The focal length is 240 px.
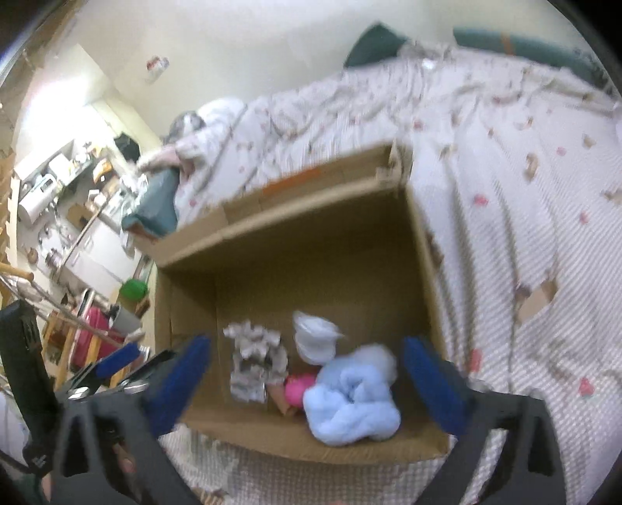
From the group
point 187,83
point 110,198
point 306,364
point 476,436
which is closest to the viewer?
point 476,436

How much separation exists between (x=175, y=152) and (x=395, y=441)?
0.763m

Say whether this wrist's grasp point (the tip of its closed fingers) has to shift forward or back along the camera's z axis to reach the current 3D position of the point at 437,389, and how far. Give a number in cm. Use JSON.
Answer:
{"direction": "back", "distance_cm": 5.8}

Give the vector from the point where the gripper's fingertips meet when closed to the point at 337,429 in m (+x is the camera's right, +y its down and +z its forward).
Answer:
(0.019, 0.079, 0.015)

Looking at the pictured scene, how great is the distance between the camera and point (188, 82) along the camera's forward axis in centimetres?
109.7

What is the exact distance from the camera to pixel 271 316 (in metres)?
0.287

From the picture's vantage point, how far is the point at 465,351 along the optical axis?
0.594 feet

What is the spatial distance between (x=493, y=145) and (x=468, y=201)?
0.184m

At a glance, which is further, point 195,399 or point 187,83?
point 187,83

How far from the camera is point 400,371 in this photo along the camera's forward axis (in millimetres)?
205

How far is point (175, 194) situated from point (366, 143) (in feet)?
1.798

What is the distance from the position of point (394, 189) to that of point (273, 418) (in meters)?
0.244

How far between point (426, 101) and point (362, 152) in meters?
0.479

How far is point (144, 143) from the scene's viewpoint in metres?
2.465

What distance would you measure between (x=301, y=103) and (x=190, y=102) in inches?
39.66

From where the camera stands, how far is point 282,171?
560mm

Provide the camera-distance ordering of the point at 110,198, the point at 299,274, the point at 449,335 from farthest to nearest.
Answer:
the point at 110,198 > the point at 299,274 > the point at 449,335

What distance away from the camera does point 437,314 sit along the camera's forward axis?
12.2cm

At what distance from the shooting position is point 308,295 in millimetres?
272

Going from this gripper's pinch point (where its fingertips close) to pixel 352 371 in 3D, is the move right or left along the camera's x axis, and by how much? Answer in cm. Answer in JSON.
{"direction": "right", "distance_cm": 3.2}

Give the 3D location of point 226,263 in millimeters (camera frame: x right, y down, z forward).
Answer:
(-97, -6, 270)

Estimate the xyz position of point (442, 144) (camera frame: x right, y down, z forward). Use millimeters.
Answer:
(238, -222, 335)

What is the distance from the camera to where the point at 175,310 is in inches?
10.46

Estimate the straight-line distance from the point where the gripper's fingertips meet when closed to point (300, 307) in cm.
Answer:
14.4

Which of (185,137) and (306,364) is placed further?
(185,137)

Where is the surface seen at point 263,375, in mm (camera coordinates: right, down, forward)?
(-52, 120, 249)

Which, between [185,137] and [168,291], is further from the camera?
[185,137]
